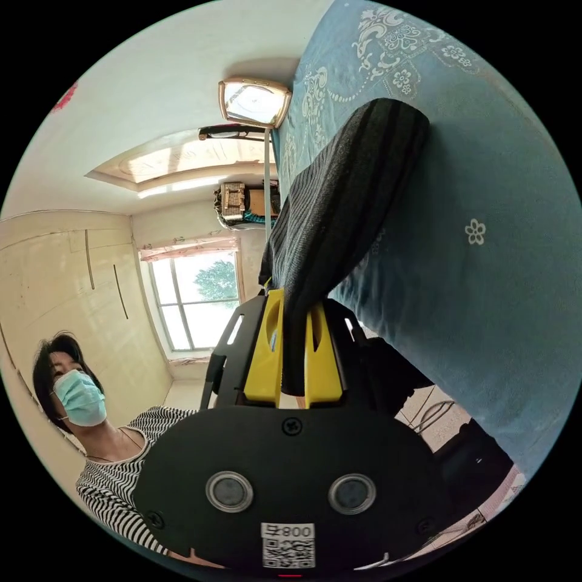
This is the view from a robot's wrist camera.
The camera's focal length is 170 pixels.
Relative to the camera, pixel (248, 341) sits at a depth of 8 cm.
Relative to the camera, pixel (244, 294) sits at a depth of 338 cm.
Relative to the camera, pixel (198, 325) sits at a depth of 362 cm.
